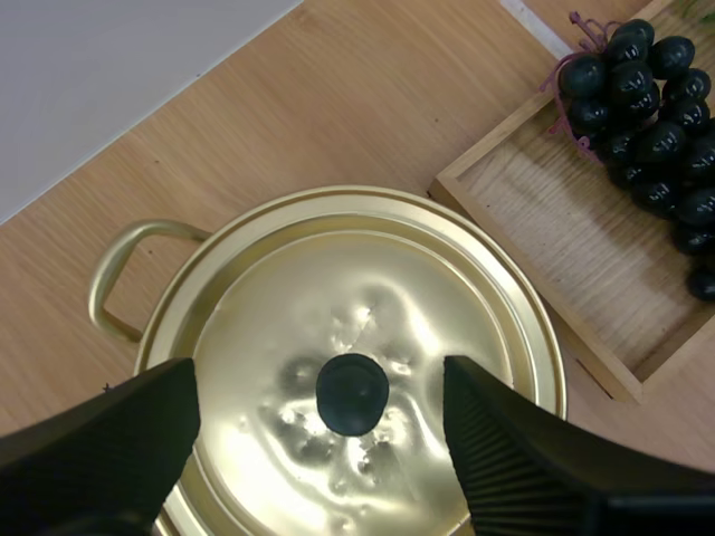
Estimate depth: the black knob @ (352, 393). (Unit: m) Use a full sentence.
The estimated depth of the black knob @ (352, 393) from the camera is 0.143 m.

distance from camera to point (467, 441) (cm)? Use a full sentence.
The distance from the camera to point (467, 441) is 9.6 cm.

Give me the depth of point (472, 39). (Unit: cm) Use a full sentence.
Relative to the camera, point (472, 39) sits at a depth of 27.6 cm.

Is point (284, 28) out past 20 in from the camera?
Nope.

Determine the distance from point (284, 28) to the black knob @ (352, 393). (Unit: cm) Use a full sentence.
The estimated distance from the black knob @ (352, 393) to point (284, 28) is 23.8 cm.

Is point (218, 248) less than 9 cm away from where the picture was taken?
Nope.

